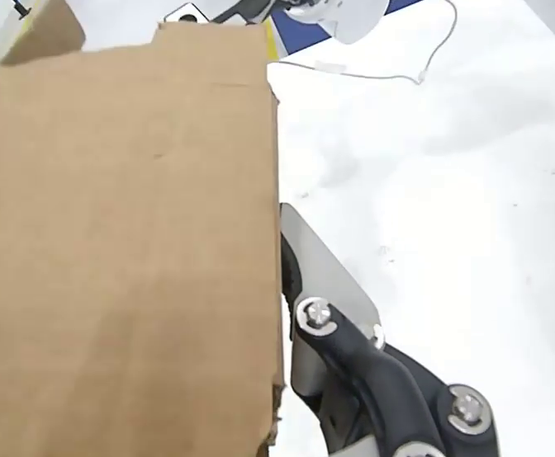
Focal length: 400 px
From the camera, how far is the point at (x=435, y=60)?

roughly 53.9 cm

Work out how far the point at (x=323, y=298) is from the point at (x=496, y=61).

roughly 54.6 cm

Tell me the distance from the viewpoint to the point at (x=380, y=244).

roughly 44.5 cm

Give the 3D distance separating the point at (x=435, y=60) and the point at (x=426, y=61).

roughly 1.2 cm

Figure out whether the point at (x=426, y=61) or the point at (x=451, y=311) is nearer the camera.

the point at (x=451, y=311)

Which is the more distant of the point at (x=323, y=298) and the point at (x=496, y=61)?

the point at (x=496, y=61)

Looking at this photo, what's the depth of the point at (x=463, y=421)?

roughly 7.4 cm

